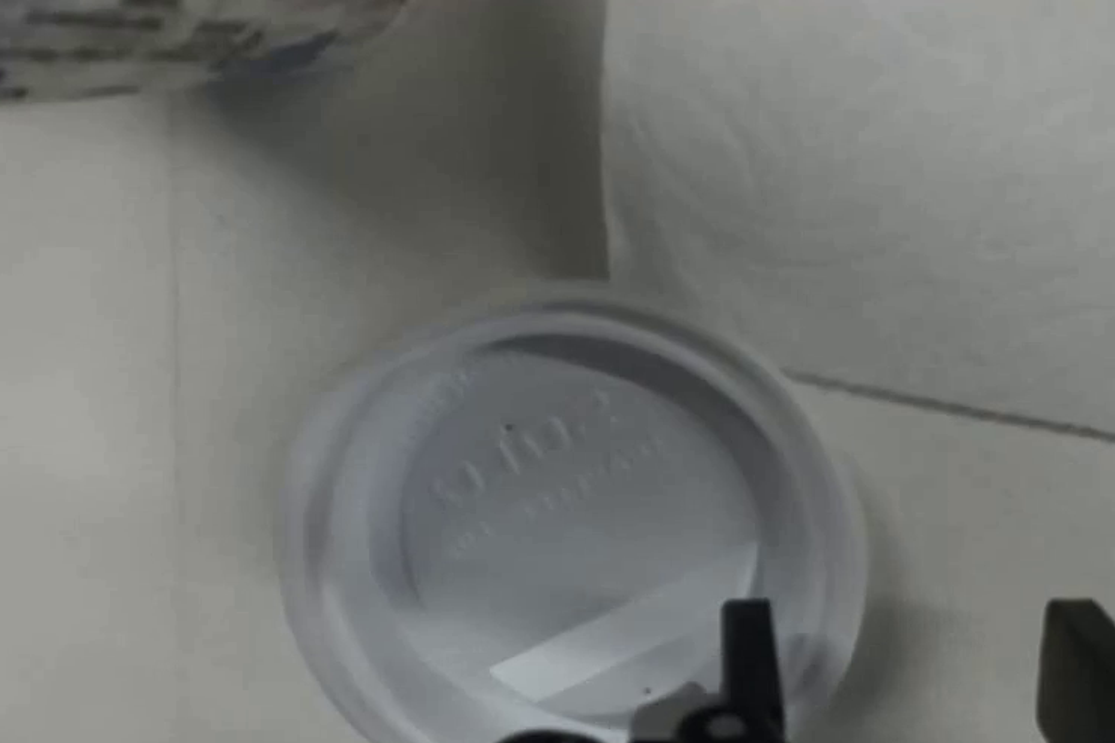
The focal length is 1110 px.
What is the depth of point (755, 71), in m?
0.162
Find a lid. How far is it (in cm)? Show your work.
Location: (562, 476)
Edge pixels: (281, 563), (850, 488)
Size in the image = √((850 - 281)² + (563 - 488)²) = 574 px
Physical size ≈ 9.5 cm
Distance from the camera = focal length · physical size / size in the image = 1110 · 9.5 / 574 = 18.4 cm
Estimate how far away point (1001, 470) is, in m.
0.178
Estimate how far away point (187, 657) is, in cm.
22.4
